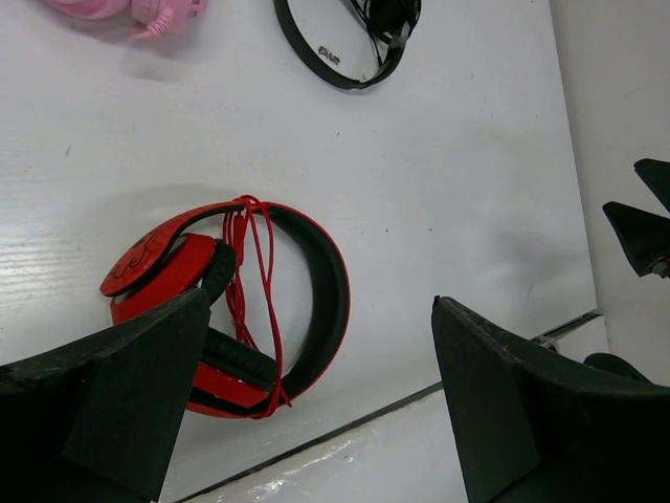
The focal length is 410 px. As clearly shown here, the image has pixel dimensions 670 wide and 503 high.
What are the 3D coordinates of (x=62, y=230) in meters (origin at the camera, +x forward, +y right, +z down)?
(0.285, -0.191, -0.018)

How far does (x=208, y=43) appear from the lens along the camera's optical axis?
1.188 ft

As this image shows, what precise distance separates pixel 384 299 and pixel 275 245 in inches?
5.68

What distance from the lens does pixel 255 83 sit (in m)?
0.39

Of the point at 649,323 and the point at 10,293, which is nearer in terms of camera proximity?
the point at 10,293

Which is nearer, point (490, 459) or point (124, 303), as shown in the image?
point (490, 459)

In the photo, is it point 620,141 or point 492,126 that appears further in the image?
point 620,141

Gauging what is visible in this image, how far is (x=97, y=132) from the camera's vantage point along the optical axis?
0.30 m

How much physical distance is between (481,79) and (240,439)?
57.5 centimetres

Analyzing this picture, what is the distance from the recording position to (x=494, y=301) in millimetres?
575

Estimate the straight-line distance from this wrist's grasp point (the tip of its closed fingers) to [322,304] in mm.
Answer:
241

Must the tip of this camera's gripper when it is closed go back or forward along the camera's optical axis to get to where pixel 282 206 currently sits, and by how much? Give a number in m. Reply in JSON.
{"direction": "forward", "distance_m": 0.186}

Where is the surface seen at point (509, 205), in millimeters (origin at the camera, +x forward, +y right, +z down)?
(618, 263, -74)

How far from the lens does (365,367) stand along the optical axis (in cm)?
43.1

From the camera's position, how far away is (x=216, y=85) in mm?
363

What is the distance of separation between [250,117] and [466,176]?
0.32 m

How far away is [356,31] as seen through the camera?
468mm

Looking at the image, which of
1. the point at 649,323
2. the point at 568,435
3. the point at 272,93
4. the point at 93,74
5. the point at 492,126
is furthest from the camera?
the point at 649,323

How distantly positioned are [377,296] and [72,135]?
311 mm

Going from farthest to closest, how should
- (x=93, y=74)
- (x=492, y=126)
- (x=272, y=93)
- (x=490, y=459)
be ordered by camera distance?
(x=492, y=126) → (x=272, y=93) → (x=93, y=74) → (x=490, y=459)

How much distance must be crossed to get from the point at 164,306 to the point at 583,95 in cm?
86.7

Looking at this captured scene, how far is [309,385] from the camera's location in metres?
0.35

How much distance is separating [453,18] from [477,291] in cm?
39.0

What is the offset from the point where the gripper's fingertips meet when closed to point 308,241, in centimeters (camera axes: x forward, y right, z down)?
(21.5, -1.8, -2.9)

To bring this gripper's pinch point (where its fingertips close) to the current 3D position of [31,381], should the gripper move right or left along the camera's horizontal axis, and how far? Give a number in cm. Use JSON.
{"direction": "left", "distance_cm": 4.7}

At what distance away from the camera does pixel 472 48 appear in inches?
23.70

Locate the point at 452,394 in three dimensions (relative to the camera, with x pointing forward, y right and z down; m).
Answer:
(0.125, 0.036, 0.042)
